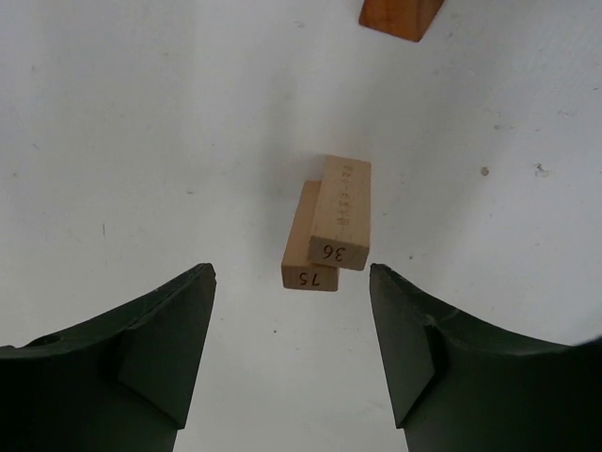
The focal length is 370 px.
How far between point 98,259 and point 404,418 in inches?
10.46

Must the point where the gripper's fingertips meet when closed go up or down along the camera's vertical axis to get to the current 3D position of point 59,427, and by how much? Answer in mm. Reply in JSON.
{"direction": "down", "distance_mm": 17}

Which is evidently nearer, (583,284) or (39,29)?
(39,29)

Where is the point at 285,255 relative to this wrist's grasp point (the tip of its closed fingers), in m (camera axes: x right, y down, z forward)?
(-0.002, -0.005, 0.013)

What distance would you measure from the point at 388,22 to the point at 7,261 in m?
0.34

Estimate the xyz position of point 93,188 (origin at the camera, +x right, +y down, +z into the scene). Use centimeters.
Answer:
(-14.0, -2.8, 24.3)

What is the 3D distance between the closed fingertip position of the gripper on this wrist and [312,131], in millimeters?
85

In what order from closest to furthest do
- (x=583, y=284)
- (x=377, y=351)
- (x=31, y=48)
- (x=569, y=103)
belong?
(x=569, y=103) → (x=31, y=48) → (x=583, y=284) → (x=377, y=351)

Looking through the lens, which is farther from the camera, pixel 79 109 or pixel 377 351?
pixel 377 351

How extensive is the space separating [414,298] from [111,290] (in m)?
0.28

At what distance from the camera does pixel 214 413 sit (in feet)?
1.35

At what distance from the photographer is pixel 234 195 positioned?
0.23m

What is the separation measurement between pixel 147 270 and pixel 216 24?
0.19 meters

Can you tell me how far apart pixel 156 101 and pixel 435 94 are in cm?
14.6

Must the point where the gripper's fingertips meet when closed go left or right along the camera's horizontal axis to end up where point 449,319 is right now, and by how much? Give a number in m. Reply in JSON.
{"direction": "right", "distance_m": 0.040}

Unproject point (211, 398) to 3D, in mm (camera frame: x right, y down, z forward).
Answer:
(-99, 179, 391)

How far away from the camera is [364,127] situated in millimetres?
192

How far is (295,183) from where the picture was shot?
0.717 feet

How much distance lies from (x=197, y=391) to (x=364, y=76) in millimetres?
350

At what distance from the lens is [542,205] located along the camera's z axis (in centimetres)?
20.4

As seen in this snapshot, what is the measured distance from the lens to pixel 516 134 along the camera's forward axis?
7.19 inches

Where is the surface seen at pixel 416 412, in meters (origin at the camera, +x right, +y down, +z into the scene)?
(0.027, 0.043, 0.087)

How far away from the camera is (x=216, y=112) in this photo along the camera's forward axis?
199 millimetres

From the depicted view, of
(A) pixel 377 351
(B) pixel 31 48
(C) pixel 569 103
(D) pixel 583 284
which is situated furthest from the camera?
(A) pixel 377 351

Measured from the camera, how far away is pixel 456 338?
72 millimetres

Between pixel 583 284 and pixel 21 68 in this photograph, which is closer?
pixel 21 68

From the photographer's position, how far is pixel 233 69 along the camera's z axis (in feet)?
0.60
